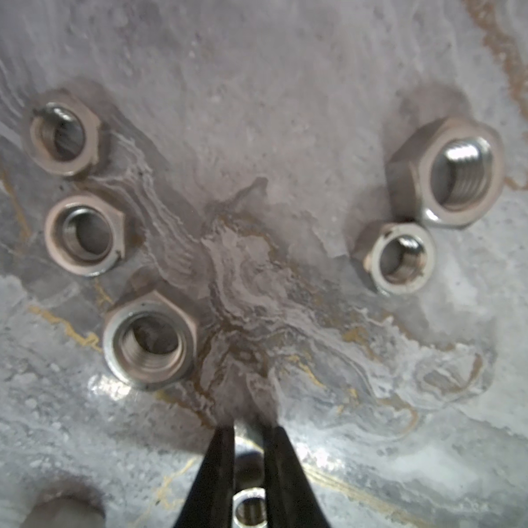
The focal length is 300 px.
> the depth at the small silver nut seen at (85, 224)? Use a full sentence.
The small silver nut seen at (85, 224) has a depth from the camera of 77 millimetres.
> Measured side to side, is the small silver nut seen at (85, 224) larger than 40 millimetres? Answer yes or no.
No.
> Depth to the shiny nut seen at (61, 136), please. Use a full sentence.
Measured from the camera, the shiny nut seen at (61, 136) is 73 millimetres away.
